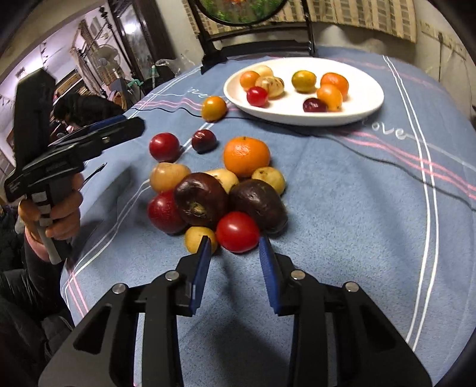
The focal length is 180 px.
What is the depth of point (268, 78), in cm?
23.1
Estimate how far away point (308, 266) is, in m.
0.113
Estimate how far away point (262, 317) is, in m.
0.102
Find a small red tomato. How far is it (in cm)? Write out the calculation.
Position in the image: (238, 232)
Edges: (225, 215), (249, 250)
Apparent size = √((249 - 225)² + (250 - 215)²) = 42 px
True size ≈ 3.1 cm
Distance = focal length × true size / apparent size = 180 × 3.1 / 42 = 13.3 cm
